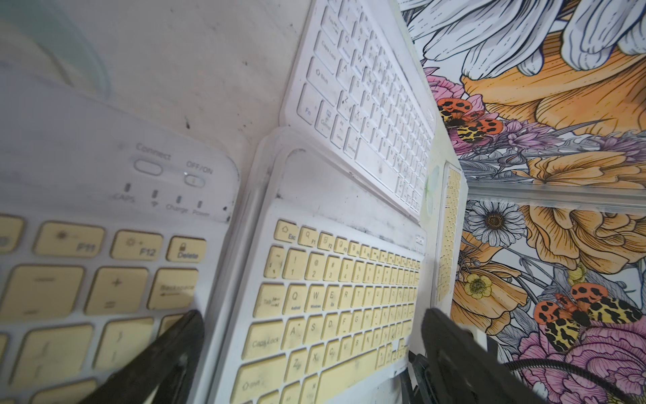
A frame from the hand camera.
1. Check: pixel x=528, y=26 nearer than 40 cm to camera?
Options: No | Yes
Yes
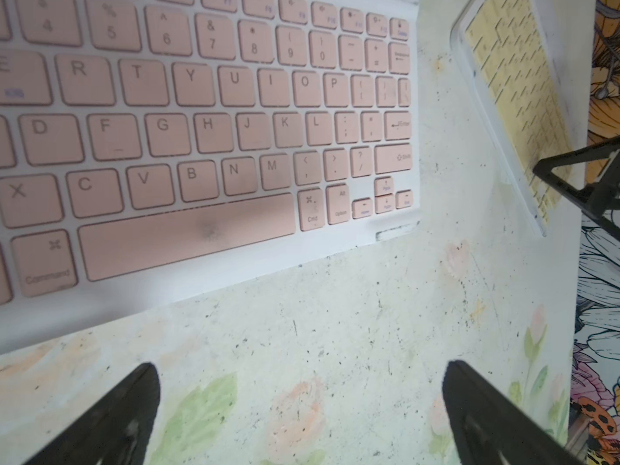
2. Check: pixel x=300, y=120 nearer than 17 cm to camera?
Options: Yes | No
Yes
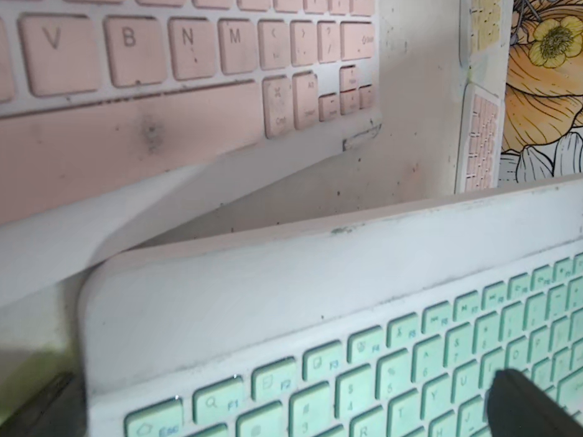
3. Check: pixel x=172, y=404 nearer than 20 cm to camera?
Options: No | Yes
Yes
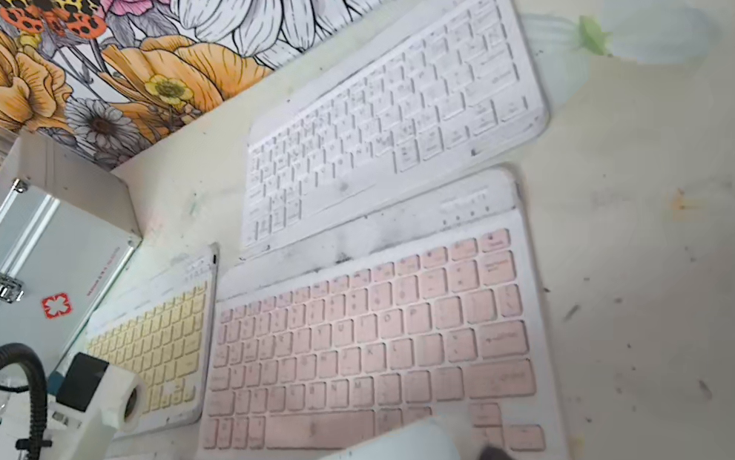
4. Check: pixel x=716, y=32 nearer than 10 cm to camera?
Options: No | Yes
No
